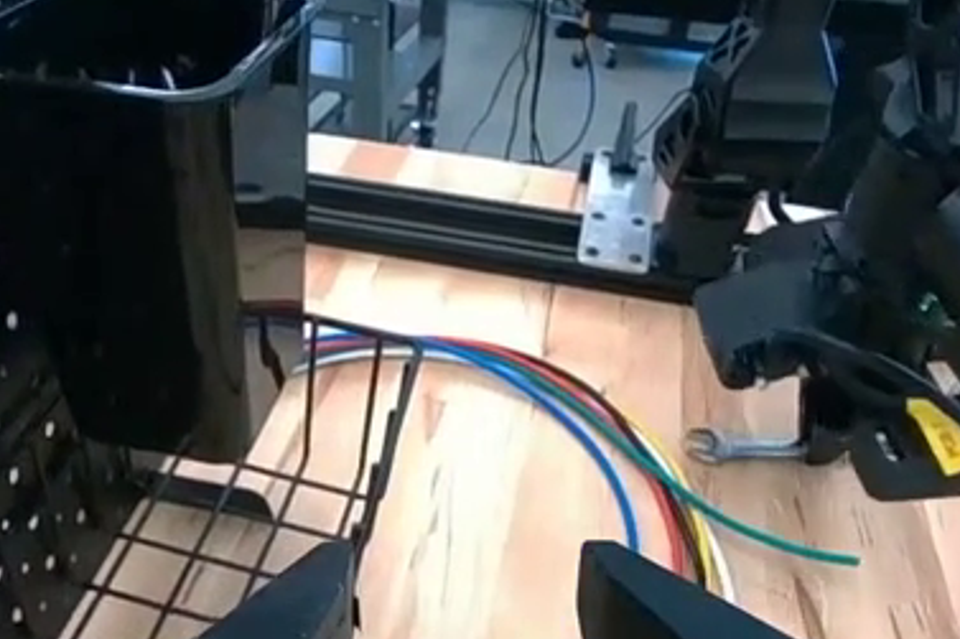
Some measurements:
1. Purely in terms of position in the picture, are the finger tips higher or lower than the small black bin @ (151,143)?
Lower
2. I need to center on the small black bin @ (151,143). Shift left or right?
Left
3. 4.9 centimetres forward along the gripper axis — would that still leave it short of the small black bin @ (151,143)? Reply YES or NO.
YES
